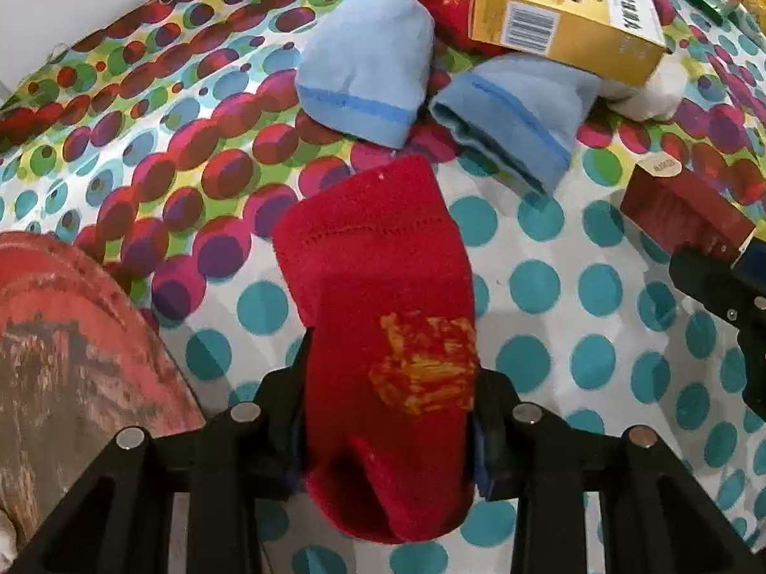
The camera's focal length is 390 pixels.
[request] How wide is the red sock at pixel (386, 303), for grasping purposes in centimeters?
[reply] 4
[request] What's the depth of the spotted tablecloth at pixel (553, 284) in this frame in centimeters?
[reply] 16
